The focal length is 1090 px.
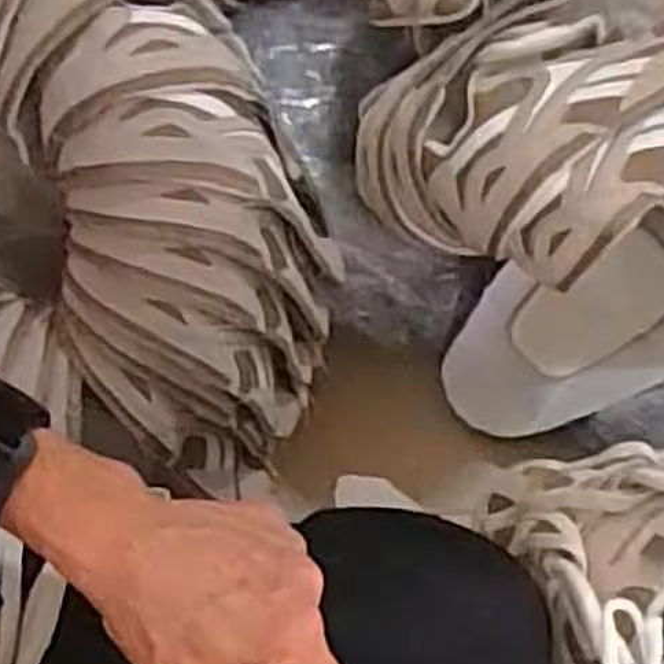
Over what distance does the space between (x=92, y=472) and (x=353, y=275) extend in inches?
20.27

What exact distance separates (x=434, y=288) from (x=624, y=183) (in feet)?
0.771

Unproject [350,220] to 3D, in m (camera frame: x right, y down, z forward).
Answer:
(0.014, -0.090, 0.893)

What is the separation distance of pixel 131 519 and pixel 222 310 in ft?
1.087

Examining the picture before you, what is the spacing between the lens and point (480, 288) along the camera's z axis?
3.016 feet

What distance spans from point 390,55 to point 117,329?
13.45 inches

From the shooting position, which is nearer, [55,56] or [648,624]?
[648,624]

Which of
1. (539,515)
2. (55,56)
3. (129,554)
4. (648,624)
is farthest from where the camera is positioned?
(55,56)

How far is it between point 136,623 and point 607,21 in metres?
0.576

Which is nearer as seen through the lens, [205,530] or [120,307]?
[205,530]

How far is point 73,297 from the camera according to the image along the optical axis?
2.424 ft

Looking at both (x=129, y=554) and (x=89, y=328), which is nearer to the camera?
(x=129, y=554)

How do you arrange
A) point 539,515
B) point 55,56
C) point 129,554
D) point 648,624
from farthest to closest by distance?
point 55,56, point 539,515, point 648,624, point 129,554

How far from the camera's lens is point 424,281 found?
0.917m

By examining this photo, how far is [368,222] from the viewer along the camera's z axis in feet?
2.937

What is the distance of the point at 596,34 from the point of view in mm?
770

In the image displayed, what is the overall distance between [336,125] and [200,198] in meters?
0.241

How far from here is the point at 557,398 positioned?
0.914 metres

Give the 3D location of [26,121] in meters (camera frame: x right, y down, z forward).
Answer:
(-0.205, -0.142, 0.725)

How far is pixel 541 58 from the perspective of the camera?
76.9 cm

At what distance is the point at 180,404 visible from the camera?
2.405ft

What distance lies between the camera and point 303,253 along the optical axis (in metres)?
0.775

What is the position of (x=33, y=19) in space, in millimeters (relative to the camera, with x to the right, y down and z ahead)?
(-193, -202, 702)
